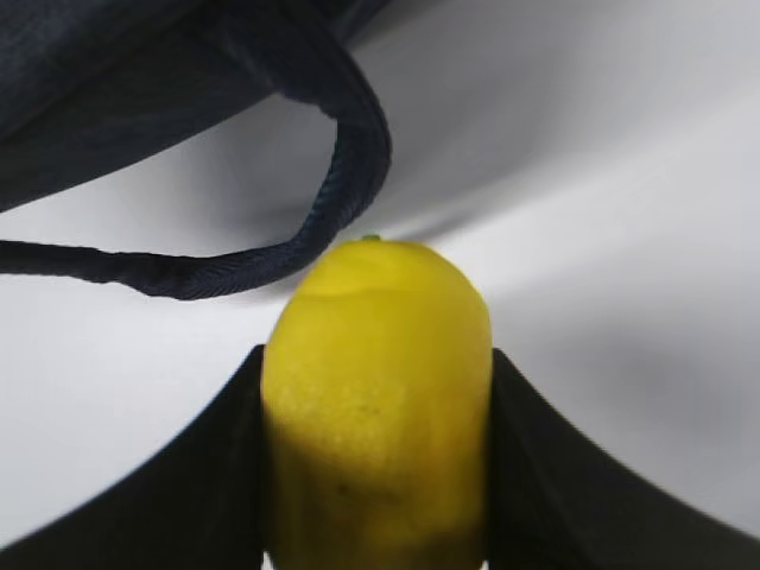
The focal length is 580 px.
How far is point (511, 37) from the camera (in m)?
0.21
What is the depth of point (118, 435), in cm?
24.1
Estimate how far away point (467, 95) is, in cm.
21.0
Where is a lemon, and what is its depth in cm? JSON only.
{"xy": [375, 379], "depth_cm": 8.4}
